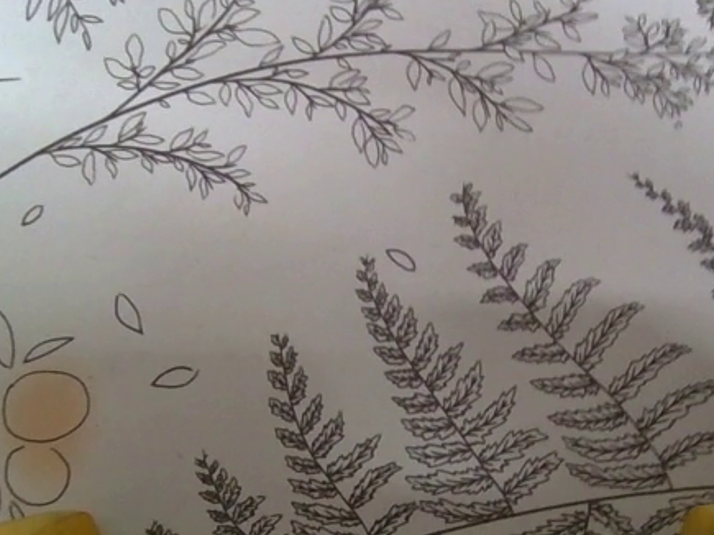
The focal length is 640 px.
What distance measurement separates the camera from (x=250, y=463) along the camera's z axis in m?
0.096

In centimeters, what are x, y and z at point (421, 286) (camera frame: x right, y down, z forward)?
(1.0, 0.3, 10.0)

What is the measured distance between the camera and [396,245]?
0.334 ft

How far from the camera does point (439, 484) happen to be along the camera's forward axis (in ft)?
0.310

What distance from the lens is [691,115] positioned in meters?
0.105

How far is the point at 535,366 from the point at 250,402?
1.75 inches

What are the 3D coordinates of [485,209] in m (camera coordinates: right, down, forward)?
(0.021, -0.009, 0.103)

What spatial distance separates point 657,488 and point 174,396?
0.075 meters

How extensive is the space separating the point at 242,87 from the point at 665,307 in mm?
77

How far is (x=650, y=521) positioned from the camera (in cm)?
9.3

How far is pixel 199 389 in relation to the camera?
0.098 m

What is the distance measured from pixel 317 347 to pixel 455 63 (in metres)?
0.052

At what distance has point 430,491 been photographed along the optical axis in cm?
9.5

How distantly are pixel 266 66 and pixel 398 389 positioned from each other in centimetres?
5.7

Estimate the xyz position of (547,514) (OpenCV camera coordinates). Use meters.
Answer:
(0.029, 0.037, 0.093)

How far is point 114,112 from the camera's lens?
107 mm

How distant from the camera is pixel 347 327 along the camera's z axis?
0.100m

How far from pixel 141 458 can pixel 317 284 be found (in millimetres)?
37
